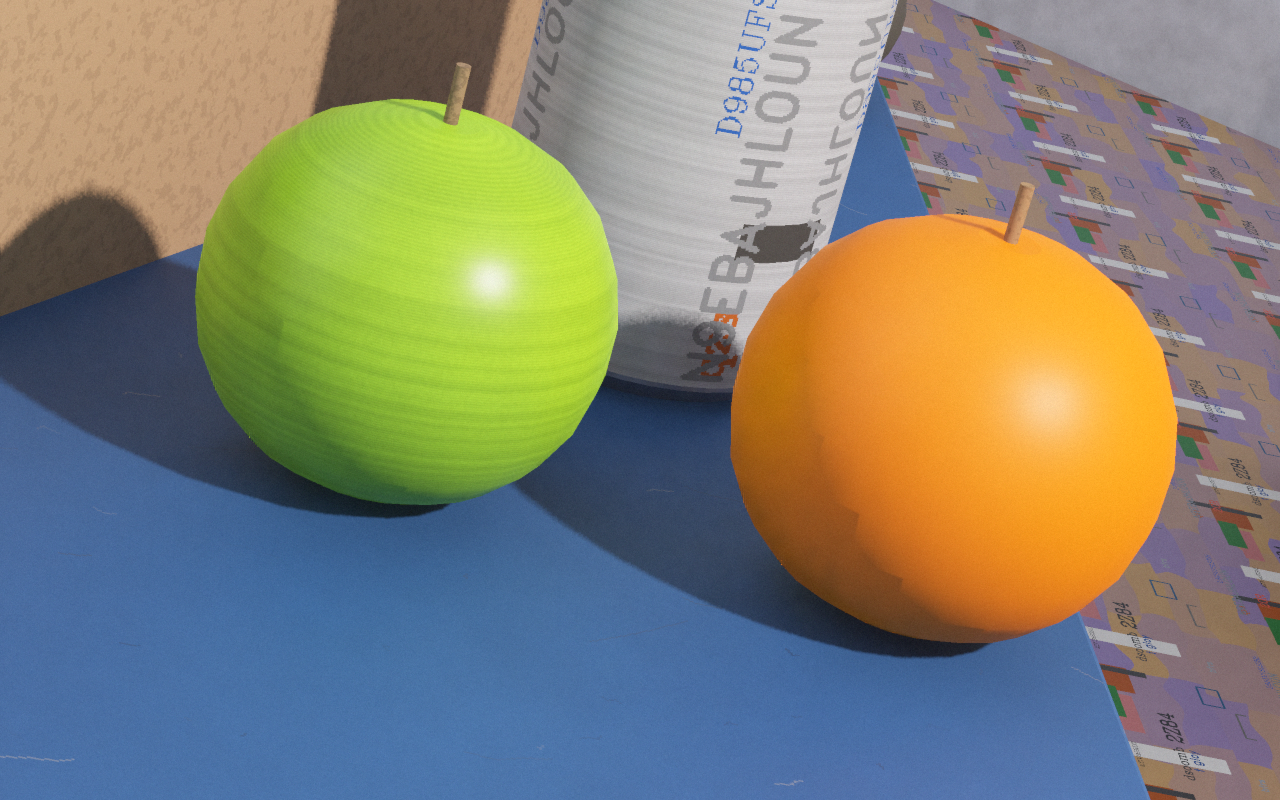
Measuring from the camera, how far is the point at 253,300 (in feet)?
1.72

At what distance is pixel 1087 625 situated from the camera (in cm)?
277.7

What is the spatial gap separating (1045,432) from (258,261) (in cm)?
12.9

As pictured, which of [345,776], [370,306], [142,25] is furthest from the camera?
[142,25]

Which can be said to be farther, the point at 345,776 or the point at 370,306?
the point at 370,306

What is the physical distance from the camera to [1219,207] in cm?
400.2

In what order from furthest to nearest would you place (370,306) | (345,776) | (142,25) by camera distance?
(142,25) > (370,306) > (345,776)

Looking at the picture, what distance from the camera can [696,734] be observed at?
1.664 feet

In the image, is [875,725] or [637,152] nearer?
[875,725]

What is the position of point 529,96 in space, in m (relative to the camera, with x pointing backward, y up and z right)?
(-0.623, 0.058, -0.021)

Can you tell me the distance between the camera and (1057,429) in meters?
0.52

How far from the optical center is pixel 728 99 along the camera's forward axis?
0.60 metres

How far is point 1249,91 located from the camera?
170.28 inches

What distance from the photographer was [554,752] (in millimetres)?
491

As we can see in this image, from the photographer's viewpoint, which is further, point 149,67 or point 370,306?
point 149,67

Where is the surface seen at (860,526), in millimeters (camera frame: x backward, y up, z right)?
(-525, -20, 36)

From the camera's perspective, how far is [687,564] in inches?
22.15

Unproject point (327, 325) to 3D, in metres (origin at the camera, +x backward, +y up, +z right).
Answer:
(-0.518, 0.012, -0.050)

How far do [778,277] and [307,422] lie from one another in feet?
0.42

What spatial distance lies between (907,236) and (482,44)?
203mm

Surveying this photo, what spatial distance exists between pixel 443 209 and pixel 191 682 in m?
0.09

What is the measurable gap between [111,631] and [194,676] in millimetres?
16

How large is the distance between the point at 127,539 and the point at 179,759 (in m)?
0.07
